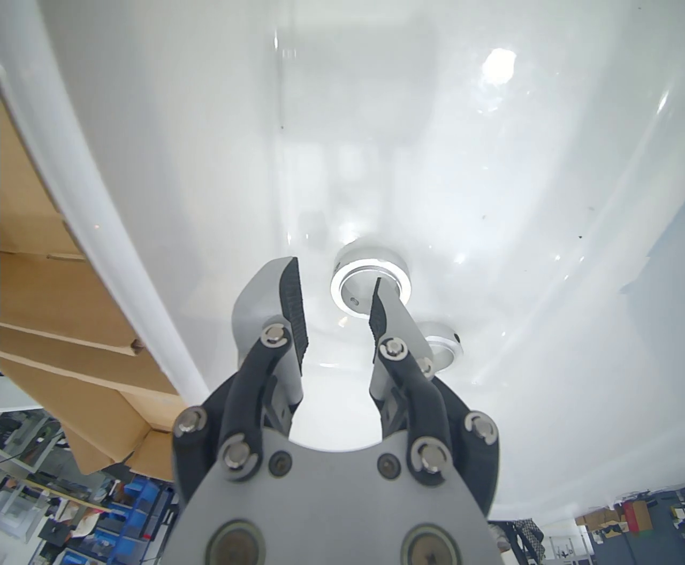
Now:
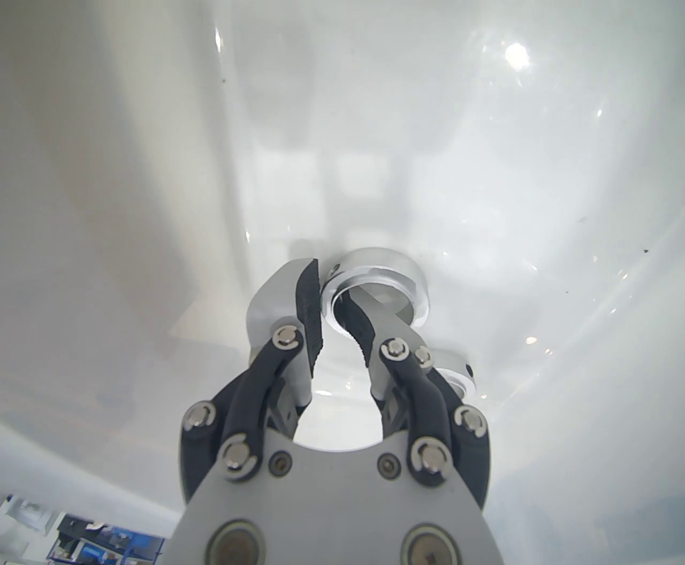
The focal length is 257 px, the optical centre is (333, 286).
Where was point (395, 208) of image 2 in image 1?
[382, 202]
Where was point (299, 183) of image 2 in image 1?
[308, 181]
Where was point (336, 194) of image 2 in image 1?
[337, 190]
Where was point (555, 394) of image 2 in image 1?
[517, 364]
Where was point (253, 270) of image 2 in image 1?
[265, 253]
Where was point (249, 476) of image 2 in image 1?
on the gripper
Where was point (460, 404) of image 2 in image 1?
on the gripper
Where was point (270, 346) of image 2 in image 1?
on the gripper
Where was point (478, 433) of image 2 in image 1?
on the gripper
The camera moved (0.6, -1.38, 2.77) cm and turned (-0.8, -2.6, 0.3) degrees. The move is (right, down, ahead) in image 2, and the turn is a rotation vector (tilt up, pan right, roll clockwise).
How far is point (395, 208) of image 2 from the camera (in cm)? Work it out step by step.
In image 1: (382, 202)
Lens distortion: small
Corrected for the turn = (382, 202) rotated by (0.8, 2.6, -0.3) degrees = (394, 197)
Shift in y = 197 - 208 = -11 px
Pixels from centre = 197 - 286 = -89 px
Depth = (focal length * move down - pixels from centre * move ahead) / shift = (257 * (-1.38) - (-89) * 2.77) / (-11) = (-354.66 - (-246.53)) / (-11) = -108.13 / (-11) = 9.8 cm
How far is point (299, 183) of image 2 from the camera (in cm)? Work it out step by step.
In image 1: (308, 181)
Lens distortion: small
Corrected for the turn = (308, 181) rotated by (0.8, 2.6, -0.3) degrees = (319, 177)
Shift in x = 319 - 299 = 20 px
Pixels from centre = 319 - 333 = -14 px
Depth = (focal length * move right - pixels from centre * move ahead) / shift = (257 * 0.6 - (-14) * 2.77) / 20 = (154.2 - (-38.78)) / 20 = 192.98 / 20 = 9.6 cm
